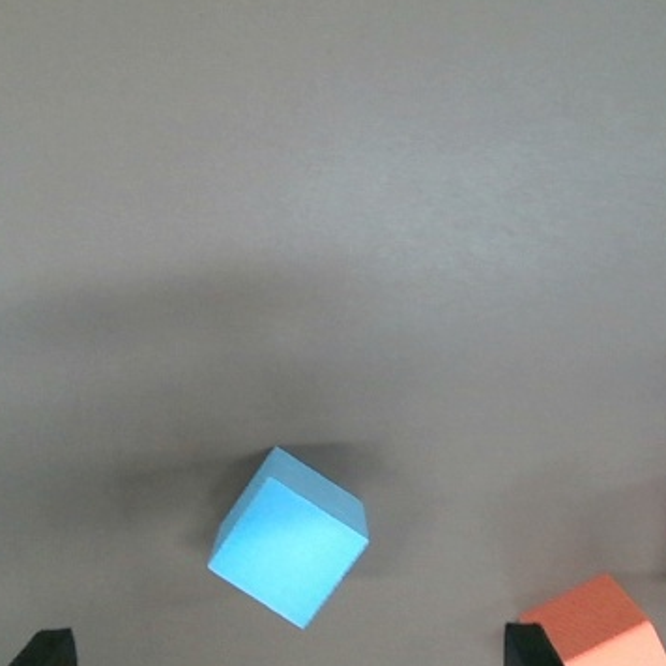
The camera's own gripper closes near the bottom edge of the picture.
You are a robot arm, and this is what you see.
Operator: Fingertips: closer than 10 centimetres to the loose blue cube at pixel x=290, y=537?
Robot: nope
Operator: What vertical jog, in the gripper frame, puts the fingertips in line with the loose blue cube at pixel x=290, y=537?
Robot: 4.4 centimetres down
